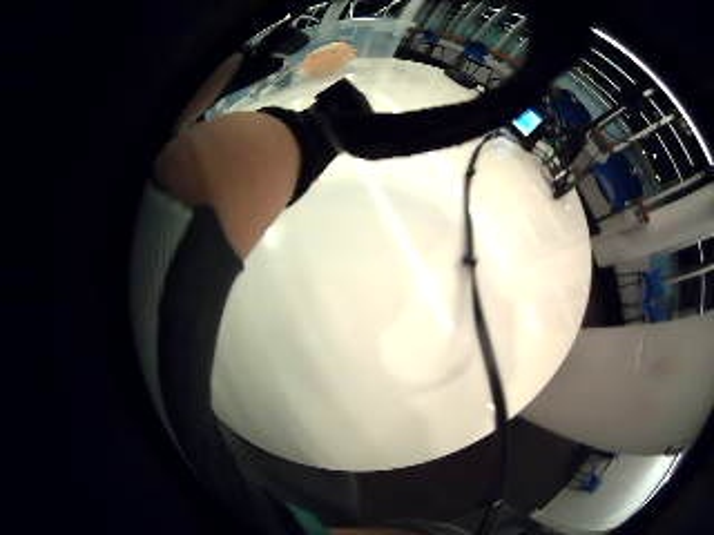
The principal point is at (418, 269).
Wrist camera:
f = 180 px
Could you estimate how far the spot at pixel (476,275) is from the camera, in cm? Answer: 17.6cm
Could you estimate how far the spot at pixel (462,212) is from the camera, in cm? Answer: 19.3cm
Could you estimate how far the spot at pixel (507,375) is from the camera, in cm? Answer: 15.6cm
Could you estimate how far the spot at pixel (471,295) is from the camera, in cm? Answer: 16.7cm
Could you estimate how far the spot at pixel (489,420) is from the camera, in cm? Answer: 13.4cm
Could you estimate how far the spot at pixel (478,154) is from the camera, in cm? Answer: 23.5cm
